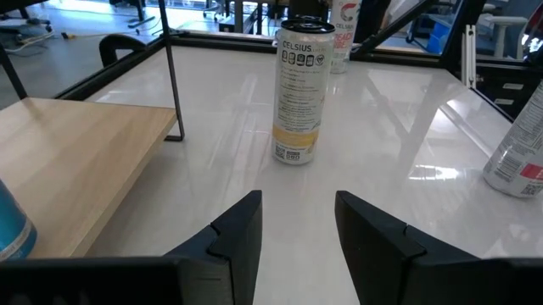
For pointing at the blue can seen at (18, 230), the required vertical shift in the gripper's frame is down.
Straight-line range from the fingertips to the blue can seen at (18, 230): 16.6 centimeters.
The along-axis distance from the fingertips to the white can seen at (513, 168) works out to 19.2 centimeters.
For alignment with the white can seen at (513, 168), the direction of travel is right.
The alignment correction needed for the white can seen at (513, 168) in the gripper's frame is 26.4 centimeters right and 6.5 centimeters down.
